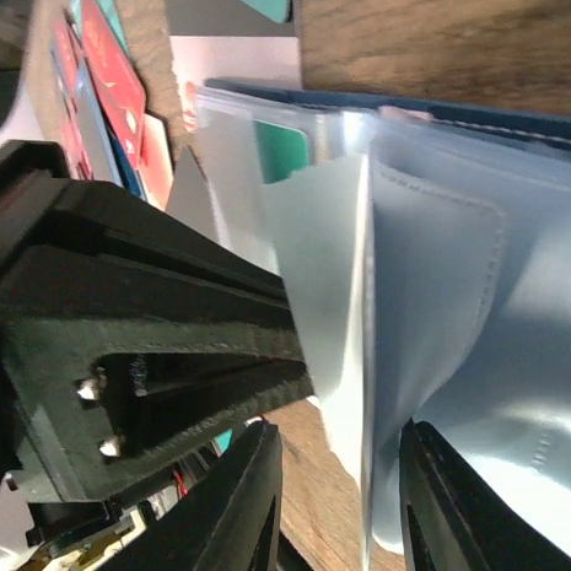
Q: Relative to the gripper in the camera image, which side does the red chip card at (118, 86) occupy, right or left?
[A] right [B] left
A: B
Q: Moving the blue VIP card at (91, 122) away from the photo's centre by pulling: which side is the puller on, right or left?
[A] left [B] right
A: A
